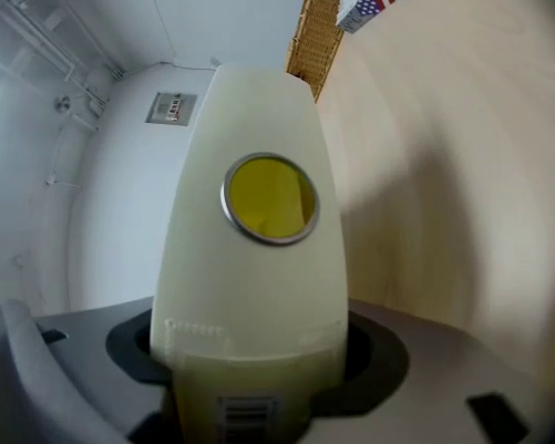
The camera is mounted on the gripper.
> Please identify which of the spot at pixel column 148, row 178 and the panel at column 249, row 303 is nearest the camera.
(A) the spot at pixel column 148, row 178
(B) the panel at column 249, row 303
B
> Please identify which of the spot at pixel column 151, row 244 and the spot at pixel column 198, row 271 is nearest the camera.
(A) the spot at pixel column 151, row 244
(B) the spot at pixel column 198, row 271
B
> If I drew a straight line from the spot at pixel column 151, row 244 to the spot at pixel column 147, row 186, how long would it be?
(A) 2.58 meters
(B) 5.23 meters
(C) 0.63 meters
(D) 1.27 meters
C
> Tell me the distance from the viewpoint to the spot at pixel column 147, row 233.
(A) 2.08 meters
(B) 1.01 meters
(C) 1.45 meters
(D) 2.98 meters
C
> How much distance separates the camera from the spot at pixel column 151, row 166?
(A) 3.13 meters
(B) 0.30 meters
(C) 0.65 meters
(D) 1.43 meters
D
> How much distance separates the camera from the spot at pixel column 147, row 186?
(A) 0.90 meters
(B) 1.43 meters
B
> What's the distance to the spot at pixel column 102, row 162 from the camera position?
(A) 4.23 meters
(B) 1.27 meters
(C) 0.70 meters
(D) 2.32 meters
B
